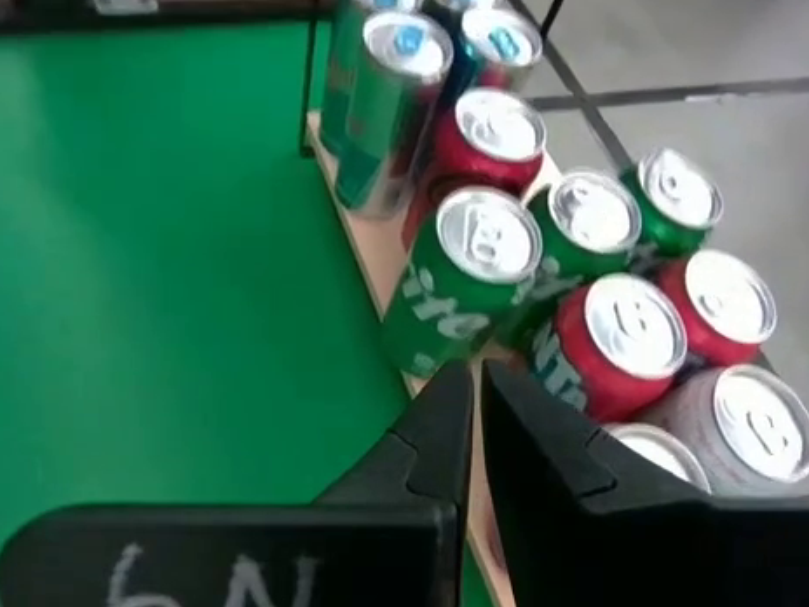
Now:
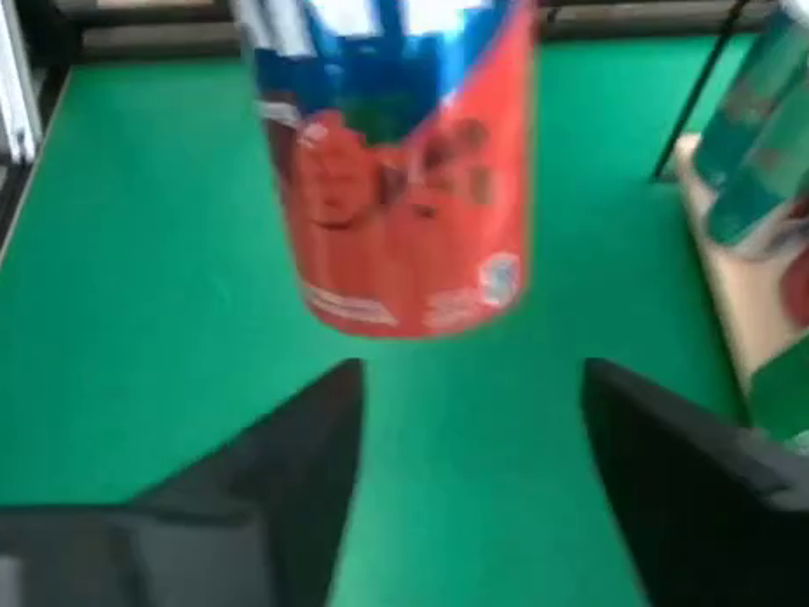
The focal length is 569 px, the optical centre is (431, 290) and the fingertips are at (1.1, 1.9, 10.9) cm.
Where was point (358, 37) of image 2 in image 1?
out of view
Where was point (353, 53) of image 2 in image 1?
out of view
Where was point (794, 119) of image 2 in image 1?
[364, 89]
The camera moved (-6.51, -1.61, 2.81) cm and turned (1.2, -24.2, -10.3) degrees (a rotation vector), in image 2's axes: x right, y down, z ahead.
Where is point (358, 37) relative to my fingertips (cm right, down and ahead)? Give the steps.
Match in image 1: out of view, so can't triangulate
Depth by eye ≈ 10.5 cm
Right of the camera = (x - centre x) · depth / focal length = (358 - 431) · 10.5 / 569 = -1.3 cm
Down from the camera = (y - centre y) · depth / focal length = (37 - 290) · 10.5 / 569 = -4.7 cm
Offset = (right, down, depth) - fingertips = (-1.3, -4.7, 10.5) - (1.1, 1.9, 10.9) = (-2.4, -6.6, -0.4) cm
Between the fingers? no
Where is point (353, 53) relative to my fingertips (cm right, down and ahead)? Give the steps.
Match in image 1: out of view, so can't triangulate
Depth by eye ≈ 10.6 cm
Right of the camera = (x - centre x) · depth / focal length = (353 - 431) · 10.6 / 569 = -1.5 cm
Down from the camera = (y - centre y) · depth / focal length = (53 - 290) · 10.6 / 569 = -4.4 cm
Offset = (right, down, depth) - fingertips = (-1.5, -4.4, 10.6) - (1.1, 1.9, 10.9) = (-2.6, -6.3, -0.3) cm
Between the fingers? no
